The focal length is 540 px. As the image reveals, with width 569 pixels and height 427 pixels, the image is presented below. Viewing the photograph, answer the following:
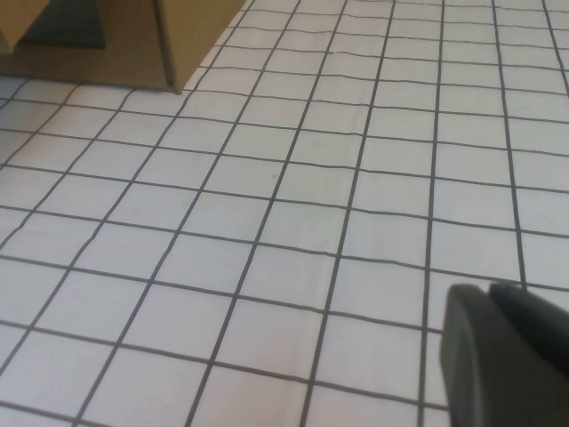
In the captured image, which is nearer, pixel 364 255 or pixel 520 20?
pixel 364 255

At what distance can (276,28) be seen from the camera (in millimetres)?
493

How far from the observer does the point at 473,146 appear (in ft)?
1.16

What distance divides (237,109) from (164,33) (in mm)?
75

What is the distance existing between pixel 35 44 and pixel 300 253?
0.966ft

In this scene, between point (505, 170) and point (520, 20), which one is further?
point (520, 20)

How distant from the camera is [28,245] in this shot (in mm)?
313

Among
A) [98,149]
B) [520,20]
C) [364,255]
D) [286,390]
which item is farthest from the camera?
[520,20]

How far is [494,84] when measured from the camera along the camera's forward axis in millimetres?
406

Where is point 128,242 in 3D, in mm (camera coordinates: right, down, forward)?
(-85, 13, 309)

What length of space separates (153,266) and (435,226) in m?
0.16

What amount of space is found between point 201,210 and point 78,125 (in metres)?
0.14

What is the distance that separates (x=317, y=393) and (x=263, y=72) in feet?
0.93

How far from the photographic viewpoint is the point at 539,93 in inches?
15.45

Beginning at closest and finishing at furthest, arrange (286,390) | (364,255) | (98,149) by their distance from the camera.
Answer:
1. (286,390)
2. (364,255)
3. (98,149)

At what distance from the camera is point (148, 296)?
0.917ft

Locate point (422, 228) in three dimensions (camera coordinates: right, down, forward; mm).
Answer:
(82, 5, 303)

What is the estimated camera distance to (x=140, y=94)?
0.42 metres

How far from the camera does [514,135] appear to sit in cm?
35.9

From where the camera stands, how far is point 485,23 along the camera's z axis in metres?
0.47

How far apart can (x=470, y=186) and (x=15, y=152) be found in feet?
1.00

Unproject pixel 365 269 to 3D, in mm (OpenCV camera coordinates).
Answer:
(47, 27, 284)
